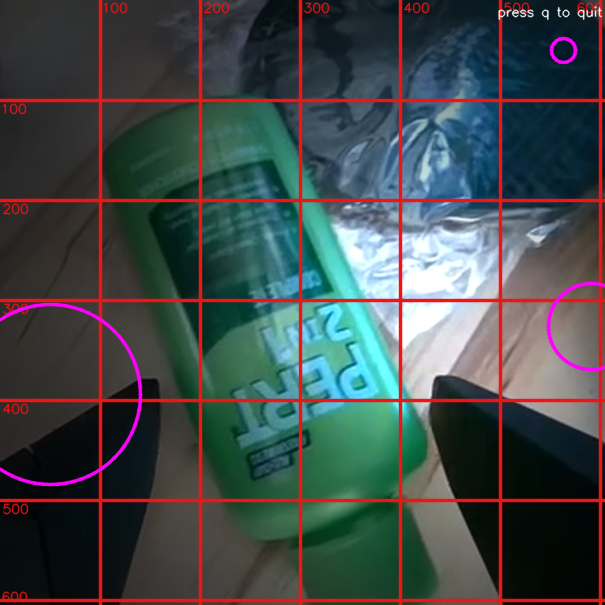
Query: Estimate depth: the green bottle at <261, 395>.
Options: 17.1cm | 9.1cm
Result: 9.1cm
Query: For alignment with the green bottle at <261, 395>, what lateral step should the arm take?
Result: Left 0.9cm.
